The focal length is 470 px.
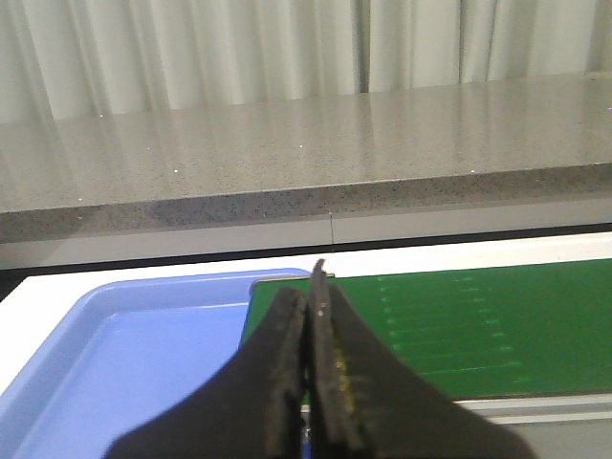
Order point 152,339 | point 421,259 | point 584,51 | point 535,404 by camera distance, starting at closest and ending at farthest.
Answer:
1. point 535,404
2. point 152,339
3. point 421,259
4. point 584,51

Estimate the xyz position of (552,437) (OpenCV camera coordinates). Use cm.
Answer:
(16.0, 14.9, 30.8)

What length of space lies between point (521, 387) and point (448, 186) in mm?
316

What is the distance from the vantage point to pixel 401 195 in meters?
0.586

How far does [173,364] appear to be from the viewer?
44.1cm

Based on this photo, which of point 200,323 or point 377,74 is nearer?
point 200,323

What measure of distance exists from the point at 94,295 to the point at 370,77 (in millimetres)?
836

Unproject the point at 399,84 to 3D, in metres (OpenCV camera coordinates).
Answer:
(0.227, -0.303, 1.155)

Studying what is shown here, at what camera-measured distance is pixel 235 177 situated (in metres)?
0.642

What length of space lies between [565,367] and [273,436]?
31.2 cm

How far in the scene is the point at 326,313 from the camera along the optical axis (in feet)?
0.318

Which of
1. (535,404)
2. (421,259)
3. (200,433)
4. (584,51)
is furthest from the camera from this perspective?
(584,51)

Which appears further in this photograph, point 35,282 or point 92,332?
point 35,282

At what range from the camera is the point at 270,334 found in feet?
0.293

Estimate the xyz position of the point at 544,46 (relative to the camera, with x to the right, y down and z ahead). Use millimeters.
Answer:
(562, -383, 1119)

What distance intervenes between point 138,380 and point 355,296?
21.1 centimetres

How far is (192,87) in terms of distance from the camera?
3.736ft

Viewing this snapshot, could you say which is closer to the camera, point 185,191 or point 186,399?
point 186,399

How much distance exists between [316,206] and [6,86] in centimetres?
97.1

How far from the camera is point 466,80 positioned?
112.5 cm

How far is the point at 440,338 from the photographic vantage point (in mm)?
346

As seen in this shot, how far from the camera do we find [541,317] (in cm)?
35.6

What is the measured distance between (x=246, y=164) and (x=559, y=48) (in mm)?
857
